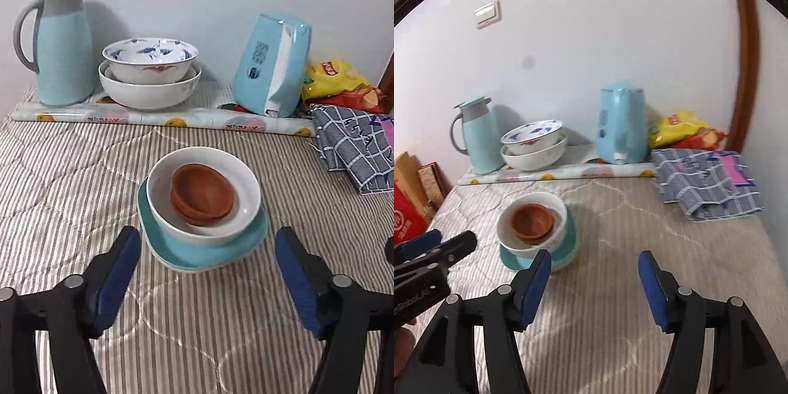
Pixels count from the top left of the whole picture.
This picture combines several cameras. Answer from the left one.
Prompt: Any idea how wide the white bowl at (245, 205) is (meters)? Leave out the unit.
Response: 0.119

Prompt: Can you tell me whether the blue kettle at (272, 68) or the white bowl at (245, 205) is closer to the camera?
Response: white bowl

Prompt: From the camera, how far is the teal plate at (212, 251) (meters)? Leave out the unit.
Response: 0.259

